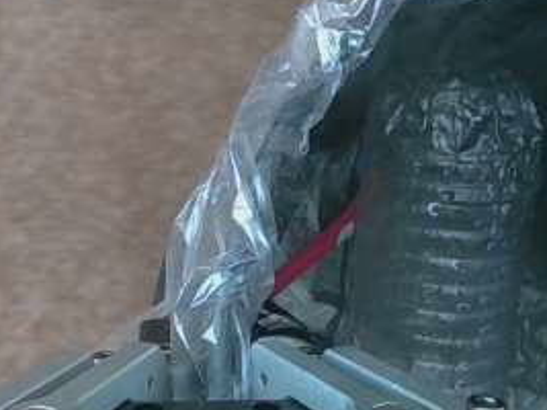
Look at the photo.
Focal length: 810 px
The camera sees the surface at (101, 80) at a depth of 19.3 inches.
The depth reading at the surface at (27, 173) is 18.2 inches.
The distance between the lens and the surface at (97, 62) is 19.3 inches.
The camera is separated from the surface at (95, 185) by 18.7 inches.
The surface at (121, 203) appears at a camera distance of 18.8 inches.
